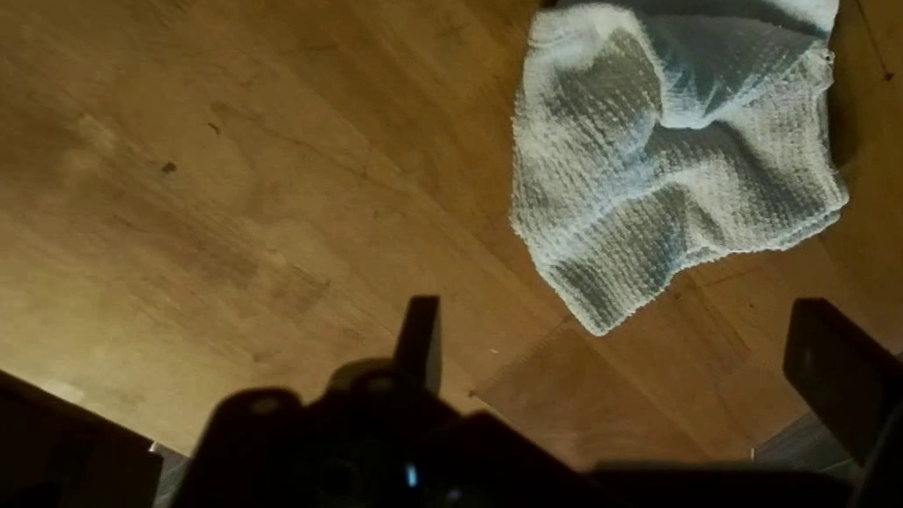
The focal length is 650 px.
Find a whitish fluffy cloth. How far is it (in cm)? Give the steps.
Pixel: (678, 176)
Edges: (513, 191), (826, 46)
Apparent size = √((826 - 513)² + (191 - 46)²) = 345 px
Real size ≈ 16.6 cm
Depth = focal length × real size / apparent size = 650 × 16.6 / 345 = 31.3 cm
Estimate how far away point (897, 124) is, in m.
0.377
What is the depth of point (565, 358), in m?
0.418
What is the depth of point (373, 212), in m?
0.334
